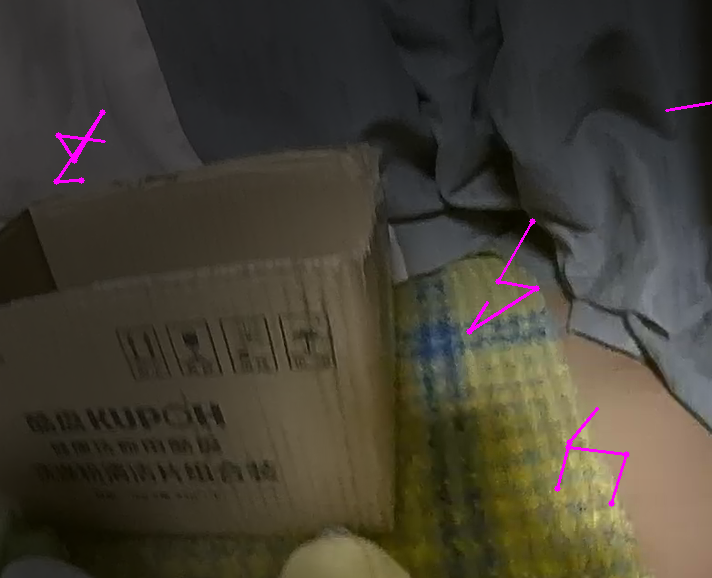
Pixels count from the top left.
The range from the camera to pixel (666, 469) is twenty-eight centimetres.
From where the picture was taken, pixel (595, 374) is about thirty-six centimetres away.
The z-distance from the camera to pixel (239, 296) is nineteen centimetres.
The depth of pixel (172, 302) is nineteen centimetres.
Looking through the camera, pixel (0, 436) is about twenty-three centimetres away.
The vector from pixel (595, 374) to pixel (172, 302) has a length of twenty-nine centimetres.
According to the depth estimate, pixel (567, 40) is twenty-eight centimetres from the camera.
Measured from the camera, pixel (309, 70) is thirty-five centimetres away.
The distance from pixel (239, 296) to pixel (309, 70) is twenty-two centimetres.
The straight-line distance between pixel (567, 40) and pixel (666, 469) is twenty-five centimetres.
